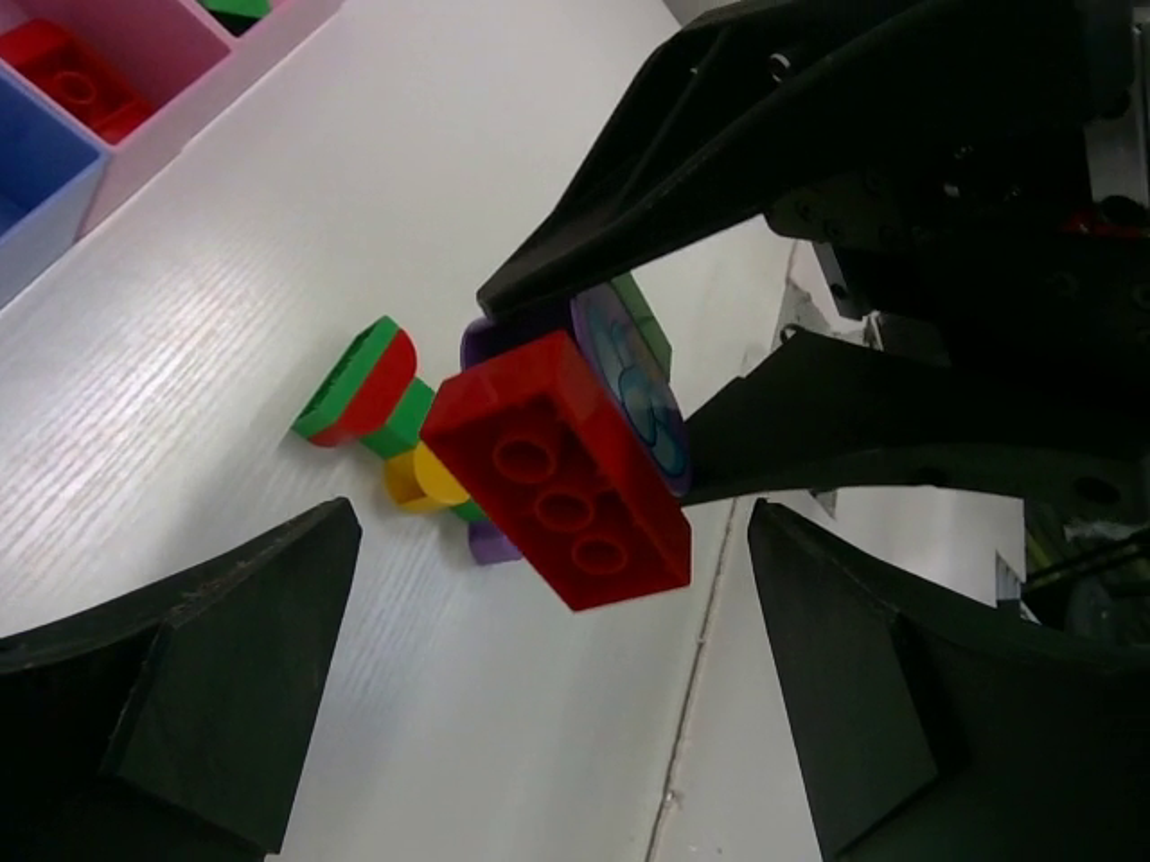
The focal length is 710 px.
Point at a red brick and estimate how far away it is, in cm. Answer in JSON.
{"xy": [561, 476], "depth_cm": 14.4}
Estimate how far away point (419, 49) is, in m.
0.435
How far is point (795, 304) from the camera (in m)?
0.693
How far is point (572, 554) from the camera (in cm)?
15.7
